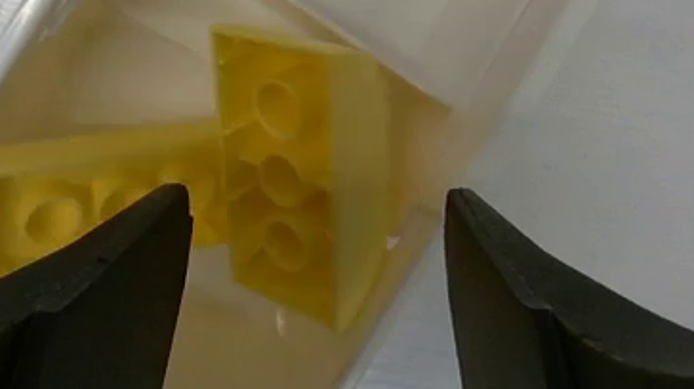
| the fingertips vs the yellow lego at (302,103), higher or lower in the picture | lower |
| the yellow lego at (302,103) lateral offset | left: 0.2 cm |
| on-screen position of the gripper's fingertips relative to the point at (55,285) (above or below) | above |
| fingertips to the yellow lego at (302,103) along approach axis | 0.9 cm |
